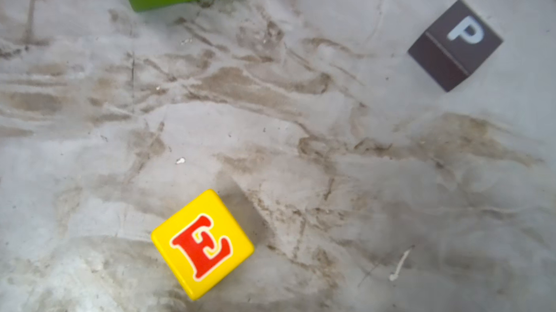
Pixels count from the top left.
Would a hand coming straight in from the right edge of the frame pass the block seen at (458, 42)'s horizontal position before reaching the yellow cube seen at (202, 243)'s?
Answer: Yes
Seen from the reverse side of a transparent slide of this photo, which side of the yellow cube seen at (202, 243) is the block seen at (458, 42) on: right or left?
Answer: Left
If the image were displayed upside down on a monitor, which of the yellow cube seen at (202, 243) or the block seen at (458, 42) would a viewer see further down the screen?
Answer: The block
